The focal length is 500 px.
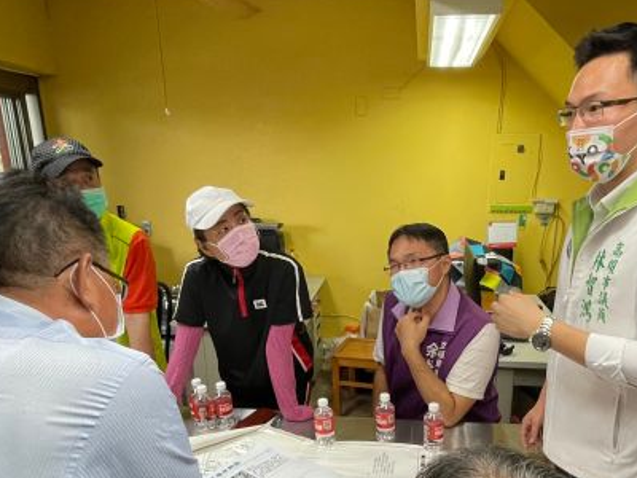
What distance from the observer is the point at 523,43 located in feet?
11.7

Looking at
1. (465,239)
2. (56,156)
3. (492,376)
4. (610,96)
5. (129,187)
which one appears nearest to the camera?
(610,96)

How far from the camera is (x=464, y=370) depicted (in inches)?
64.3

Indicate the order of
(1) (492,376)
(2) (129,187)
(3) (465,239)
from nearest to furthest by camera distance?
(1) (492,376)
(3) (465,239)
(2) (129,187)

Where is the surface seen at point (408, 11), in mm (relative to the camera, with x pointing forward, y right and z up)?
(4052, 706, 1621)

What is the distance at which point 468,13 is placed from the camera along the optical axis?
8.26 feet

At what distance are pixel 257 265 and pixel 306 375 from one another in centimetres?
51

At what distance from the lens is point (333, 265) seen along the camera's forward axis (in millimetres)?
4437

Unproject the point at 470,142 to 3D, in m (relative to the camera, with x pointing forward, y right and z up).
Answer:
(4.09, 1.23, 0.72)

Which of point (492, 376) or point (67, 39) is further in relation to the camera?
point (67, 39)

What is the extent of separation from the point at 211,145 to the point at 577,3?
9.31 feet

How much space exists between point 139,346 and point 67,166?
0.88 meters

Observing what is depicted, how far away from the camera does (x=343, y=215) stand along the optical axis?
172 inches

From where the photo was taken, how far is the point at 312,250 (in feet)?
14.6

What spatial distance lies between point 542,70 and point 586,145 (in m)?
2.71

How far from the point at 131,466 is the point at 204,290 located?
4.51 ft

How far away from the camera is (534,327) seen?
3.91 feet

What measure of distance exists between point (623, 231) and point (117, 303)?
1152 millimetres

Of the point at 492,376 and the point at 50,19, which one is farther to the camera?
the point at 50,19

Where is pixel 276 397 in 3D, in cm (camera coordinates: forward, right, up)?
(195, -16, -64)

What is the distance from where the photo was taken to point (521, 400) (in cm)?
331

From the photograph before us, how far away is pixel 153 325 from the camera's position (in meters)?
2.64

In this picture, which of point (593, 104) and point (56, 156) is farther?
point (56, 156)
